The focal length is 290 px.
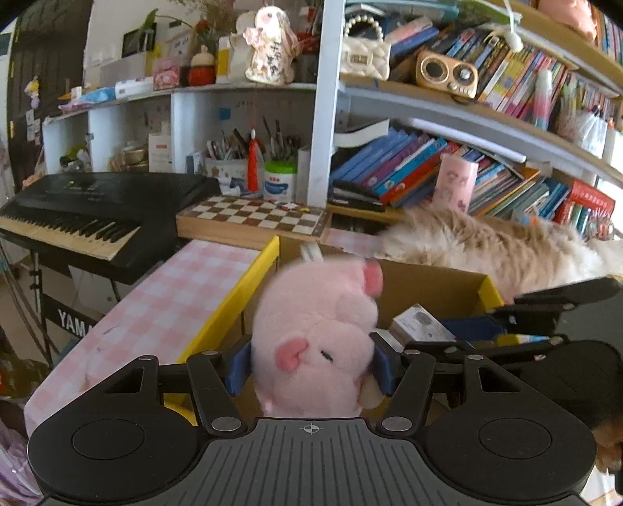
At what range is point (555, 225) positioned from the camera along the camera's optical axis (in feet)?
1.658

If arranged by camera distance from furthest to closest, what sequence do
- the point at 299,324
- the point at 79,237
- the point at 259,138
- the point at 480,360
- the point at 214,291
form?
the point at 259,138 → the point at 79,237 → the point at 214,291 → the point at 299,324 → the point at 480,360

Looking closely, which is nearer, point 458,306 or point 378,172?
point 458,306

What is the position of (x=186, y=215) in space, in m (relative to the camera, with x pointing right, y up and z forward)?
(-0.243, 0.102, 0.515)

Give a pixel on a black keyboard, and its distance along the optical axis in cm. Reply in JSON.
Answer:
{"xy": [78, 218], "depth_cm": 52.7}

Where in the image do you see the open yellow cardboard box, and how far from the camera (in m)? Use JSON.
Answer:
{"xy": [234, 304], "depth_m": 0.214}

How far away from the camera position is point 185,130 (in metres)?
0.696

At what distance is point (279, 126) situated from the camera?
75.6 cm

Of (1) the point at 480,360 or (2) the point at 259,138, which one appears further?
(2) the point at 259,138

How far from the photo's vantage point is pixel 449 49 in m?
0.447

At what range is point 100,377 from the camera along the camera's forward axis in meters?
0.239

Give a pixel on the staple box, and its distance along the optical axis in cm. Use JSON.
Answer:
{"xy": [423, 325], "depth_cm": 18.9}

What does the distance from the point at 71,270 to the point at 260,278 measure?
4.405ft

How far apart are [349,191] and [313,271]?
0.549 m

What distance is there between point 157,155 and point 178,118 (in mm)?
148

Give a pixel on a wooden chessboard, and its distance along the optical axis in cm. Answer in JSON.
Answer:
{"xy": [253, 218], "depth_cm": 51.8}

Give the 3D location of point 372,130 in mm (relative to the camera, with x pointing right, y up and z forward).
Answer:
(125, 289, 555)

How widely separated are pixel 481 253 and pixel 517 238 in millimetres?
111

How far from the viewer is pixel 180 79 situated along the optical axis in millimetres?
579

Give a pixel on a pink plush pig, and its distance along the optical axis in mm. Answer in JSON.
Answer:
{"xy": [315, 331], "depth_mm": 113}

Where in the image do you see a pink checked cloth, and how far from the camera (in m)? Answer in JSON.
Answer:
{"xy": [164, 304], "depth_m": 0.360}

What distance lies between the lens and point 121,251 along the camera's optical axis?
43.9 centimetres

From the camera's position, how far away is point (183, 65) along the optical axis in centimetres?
56.5
